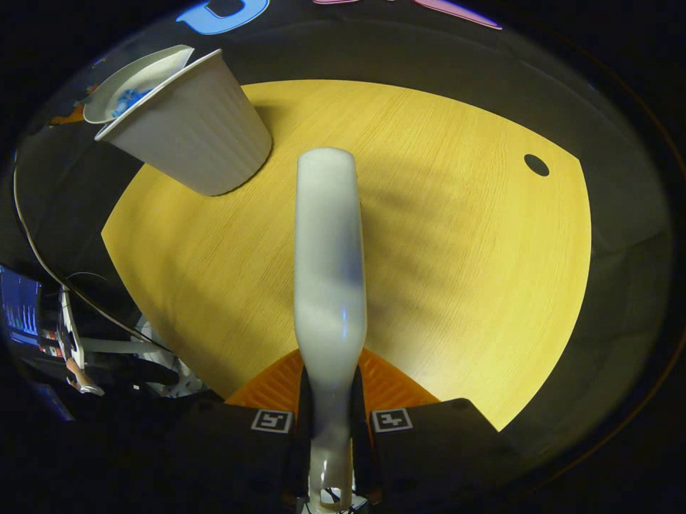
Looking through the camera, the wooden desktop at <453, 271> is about 182 millimetres away.
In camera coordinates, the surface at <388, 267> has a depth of 191 millimetres.
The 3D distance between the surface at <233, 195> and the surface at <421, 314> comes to 249 millimetres.
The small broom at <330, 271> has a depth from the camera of 92 millimetres.
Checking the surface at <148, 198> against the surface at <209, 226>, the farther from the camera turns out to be the surface at <148, 198>.
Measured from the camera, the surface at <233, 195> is 242 millimetres away.
